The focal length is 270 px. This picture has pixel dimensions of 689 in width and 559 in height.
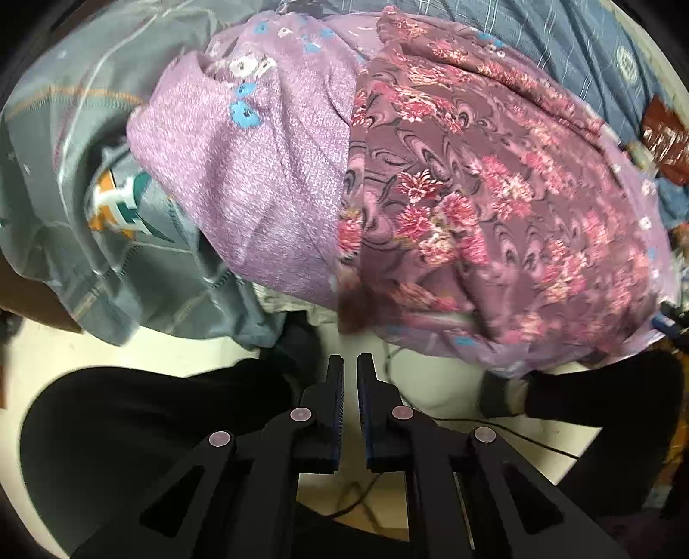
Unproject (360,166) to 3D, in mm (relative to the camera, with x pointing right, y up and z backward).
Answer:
(10, 91, -183)

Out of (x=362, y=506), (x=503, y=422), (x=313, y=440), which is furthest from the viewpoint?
(x=503, y=422)

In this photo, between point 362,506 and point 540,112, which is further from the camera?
point 362,506

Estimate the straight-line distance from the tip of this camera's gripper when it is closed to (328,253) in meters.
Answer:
0.10

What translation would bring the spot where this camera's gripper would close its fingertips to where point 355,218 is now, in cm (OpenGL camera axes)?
(0.7, 8.7, -5.9)

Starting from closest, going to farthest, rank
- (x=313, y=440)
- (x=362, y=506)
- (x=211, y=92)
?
(x=313, y=440), (x=211, y=92), (x=362, y=506)

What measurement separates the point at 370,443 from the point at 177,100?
28.8 cm

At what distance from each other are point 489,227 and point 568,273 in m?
0.13

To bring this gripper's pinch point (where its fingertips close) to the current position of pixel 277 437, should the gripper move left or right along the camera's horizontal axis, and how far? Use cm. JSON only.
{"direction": "left", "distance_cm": 1.9}

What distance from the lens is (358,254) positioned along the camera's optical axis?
20.2cm

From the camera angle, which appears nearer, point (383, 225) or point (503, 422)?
point (383, 225)

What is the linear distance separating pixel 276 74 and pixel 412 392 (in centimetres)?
68.3

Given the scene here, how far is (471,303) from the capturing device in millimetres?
233

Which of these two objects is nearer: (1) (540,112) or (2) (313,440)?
(2) (313,440)

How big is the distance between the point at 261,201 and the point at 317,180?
44mm

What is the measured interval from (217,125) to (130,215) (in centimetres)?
13.6

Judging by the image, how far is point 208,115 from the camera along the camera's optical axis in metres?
0.17

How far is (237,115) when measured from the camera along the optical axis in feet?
0.56

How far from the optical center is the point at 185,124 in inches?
6.50

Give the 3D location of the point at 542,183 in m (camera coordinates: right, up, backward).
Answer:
(0.205, 0.112, -0.210)

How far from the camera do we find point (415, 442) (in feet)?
0.21

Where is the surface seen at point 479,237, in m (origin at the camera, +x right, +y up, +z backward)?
(0.112, 0.045, -0.206)

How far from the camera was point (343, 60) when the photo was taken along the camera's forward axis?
21.0cm

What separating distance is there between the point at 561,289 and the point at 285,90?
0.34 m

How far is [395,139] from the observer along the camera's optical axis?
0.19 metres

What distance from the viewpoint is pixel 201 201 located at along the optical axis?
17.3cm

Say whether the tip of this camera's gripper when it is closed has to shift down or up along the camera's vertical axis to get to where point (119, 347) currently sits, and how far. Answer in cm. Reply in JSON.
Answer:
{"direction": "down", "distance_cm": 16.2}
